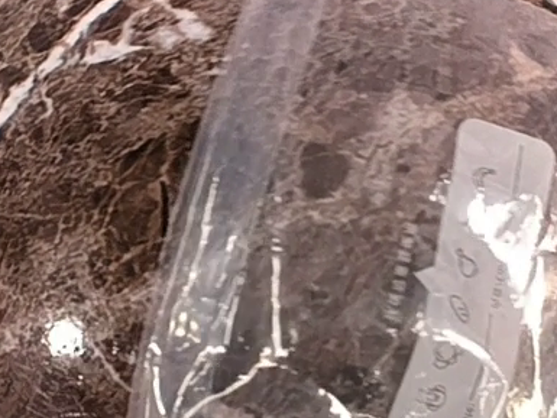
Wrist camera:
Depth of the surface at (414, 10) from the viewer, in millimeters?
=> The camera is 160 millimeters from the surface at (414, 10).
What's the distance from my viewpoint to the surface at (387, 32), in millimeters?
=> It's 158 millimeters away.
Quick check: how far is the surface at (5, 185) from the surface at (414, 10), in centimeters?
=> Roughly 15.0 centimeters in a straight line.
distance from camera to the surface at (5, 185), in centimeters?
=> 14.8 centimeters.
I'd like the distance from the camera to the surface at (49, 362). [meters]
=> That's 0.139 meters.
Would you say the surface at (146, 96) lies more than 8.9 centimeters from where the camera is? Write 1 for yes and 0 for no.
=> 1
